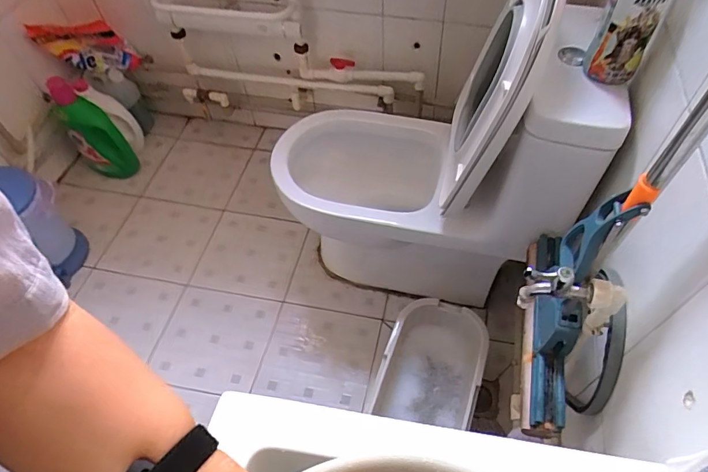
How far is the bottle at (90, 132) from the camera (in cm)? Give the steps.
Opposite edges: (57, 75), (129, 177)
Actual size ≈ 40.0 cm
Apparent size = √((129 - 57)² + (177 - 75)²) = 125 px
Focal length ≈ 450 px
Depth = focal length · actual size / apparent size = 450 · 40.0 / 125 = 144.0 cm
